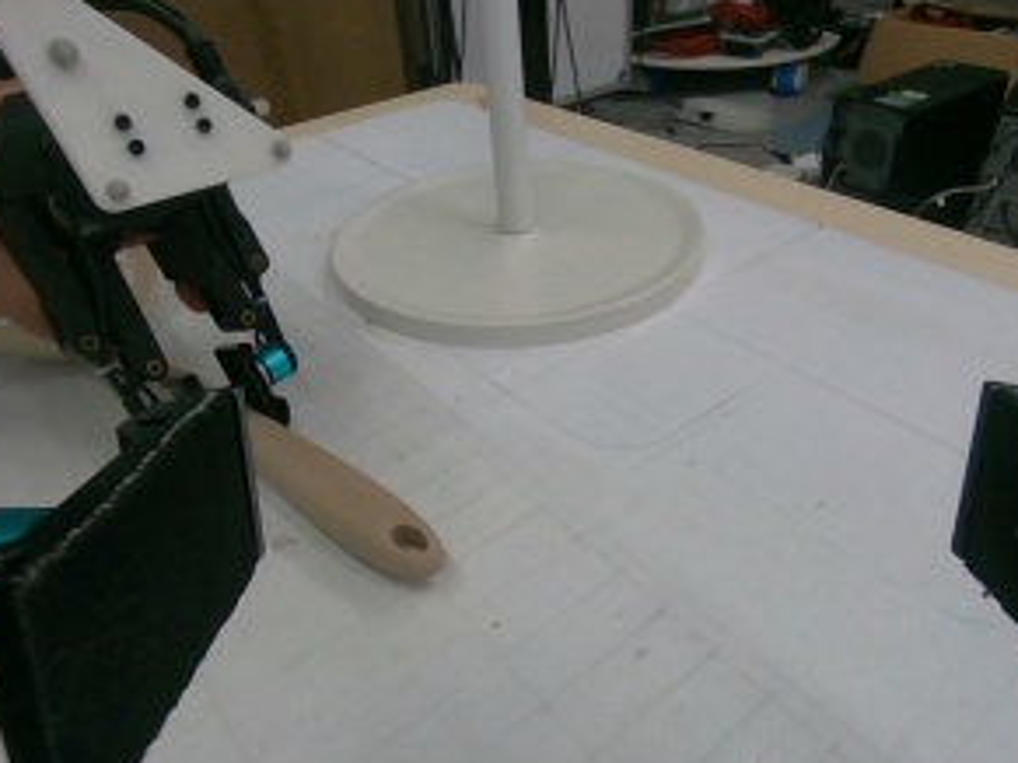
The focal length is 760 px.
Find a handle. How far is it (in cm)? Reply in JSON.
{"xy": [351, 509], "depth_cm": 25.3}
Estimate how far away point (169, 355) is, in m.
0.370
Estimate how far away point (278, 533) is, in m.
0.267
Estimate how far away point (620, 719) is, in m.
0.202
